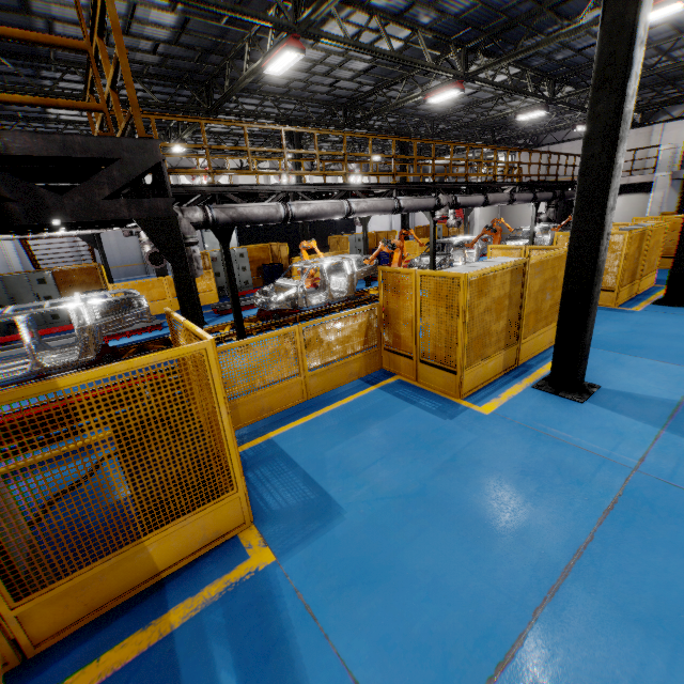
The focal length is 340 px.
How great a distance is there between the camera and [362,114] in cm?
1975

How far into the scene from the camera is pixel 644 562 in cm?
317

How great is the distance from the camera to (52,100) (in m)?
3.26

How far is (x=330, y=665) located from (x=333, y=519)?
1347mm

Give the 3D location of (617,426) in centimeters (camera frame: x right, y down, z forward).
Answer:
(408, 126, 507)

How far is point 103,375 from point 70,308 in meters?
6.79

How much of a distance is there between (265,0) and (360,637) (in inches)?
556

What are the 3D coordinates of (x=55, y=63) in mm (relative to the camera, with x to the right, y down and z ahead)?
(-9944, -9648, 11852)

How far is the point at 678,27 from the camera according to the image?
43.2 feet

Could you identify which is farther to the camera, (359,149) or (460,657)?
(359,149)

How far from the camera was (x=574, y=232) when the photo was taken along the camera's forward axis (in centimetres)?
533

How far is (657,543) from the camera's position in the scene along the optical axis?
3.34m

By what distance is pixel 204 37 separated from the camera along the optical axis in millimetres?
11195

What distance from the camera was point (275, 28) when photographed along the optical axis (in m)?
8.93

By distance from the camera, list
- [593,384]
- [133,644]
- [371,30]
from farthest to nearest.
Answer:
[371,30] → [593,384] → [133,644]

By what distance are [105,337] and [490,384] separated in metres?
11.5

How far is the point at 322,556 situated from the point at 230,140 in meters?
28.4

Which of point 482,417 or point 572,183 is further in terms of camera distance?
point 572,183

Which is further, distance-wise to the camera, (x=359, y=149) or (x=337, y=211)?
(x=359, y=149)

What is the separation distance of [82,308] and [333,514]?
7659 millimetres

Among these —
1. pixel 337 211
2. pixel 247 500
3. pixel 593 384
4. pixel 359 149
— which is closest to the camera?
pixel 247 500

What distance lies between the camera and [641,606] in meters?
2.84

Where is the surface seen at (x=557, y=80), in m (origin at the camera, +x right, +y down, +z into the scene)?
(11.06, -13.42, 17.56)
